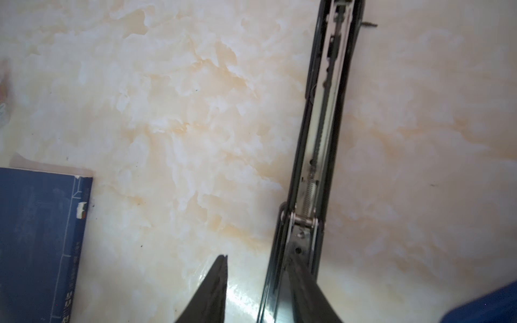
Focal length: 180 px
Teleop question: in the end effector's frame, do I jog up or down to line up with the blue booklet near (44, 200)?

down

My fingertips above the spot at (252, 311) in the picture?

yes

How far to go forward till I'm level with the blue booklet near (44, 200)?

roughly 81 millimetres

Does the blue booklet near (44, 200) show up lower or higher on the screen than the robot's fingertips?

higher

